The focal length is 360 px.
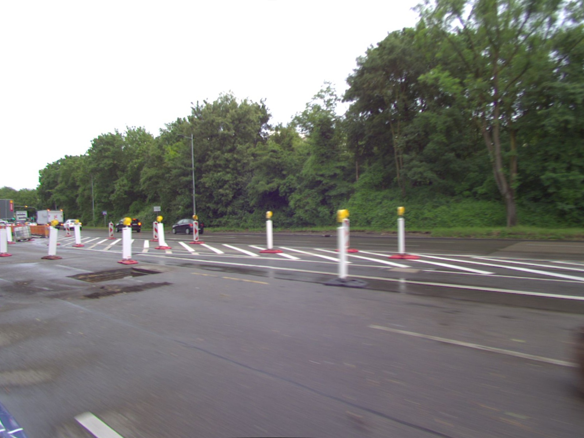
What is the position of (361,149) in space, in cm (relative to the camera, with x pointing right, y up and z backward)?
(741, 727, -3940)

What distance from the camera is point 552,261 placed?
10.1m

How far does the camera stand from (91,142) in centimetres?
5926

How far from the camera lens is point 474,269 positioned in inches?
364

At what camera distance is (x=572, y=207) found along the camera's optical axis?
2002cm

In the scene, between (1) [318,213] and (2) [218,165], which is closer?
(1) [318,213]

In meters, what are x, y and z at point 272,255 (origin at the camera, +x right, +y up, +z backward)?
(-0.76, -1.35, -13.69)

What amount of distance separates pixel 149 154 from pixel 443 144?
129 ft

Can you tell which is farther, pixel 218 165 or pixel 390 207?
pixel 218 165

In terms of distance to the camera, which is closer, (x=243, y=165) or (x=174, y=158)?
(x=243, y=165)

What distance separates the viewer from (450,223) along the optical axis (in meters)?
22.7

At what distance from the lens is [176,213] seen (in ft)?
134

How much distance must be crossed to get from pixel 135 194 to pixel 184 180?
2453cm

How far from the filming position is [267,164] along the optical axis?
33867 mm

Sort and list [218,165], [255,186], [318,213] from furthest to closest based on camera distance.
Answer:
[218,165], [255,186], [318,213]

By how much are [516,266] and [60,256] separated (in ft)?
58.5

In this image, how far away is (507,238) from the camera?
63.9 feet

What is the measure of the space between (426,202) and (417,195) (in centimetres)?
175

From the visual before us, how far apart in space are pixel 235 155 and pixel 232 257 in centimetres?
2578

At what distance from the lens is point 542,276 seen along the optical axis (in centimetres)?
813

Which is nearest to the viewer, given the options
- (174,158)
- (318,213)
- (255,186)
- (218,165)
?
(318,213)

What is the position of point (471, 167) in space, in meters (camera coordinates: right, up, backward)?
(11.34, 3.16, -23.65)

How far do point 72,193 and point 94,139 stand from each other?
885 inches
